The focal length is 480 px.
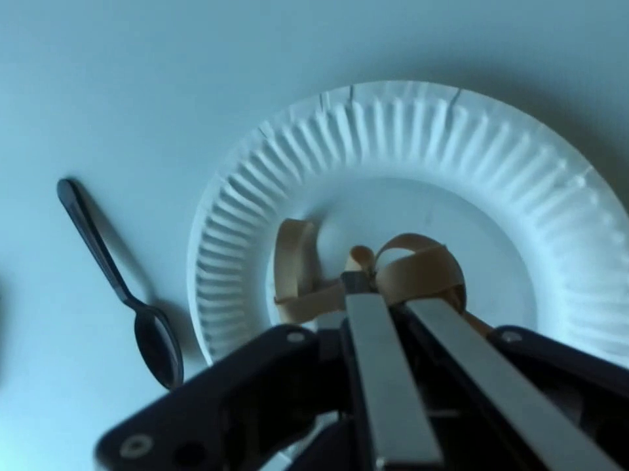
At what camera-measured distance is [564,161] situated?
0.679ft

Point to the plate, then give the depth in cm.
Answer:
[589, 261], 21.4 cm

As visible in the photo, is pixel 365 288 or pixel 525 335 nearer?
pixel 525 335

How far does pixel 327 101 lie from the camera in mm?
228

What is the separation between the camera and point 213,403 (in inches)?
3.53

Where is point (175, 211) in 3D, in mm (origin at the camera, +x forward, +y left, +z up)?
(292, 86, 15)

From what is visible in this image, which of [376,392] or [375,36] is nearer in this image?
[376,392]

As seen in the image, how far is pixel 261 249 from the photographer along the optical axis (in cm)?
27.4

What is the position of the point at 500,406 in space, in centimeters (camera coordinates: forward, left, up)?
(9.0, -3.4, -3.1)

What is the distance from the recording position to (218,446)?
8.1 cm

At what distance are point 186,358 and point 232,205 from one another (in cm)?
12.3

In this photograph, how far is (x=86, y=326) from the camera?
0.344m

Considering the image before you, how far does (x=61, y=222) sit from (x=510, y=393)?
31.8 cm

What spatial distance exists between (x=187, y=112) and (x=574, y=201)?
200mm

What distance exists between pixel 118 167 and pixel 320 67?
145 millimetres

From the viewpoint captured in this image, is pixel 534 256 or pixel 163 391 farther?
pixel 163 391

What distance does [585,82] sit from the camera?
20.8 cm

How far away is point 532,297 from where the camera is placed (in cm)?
23.4
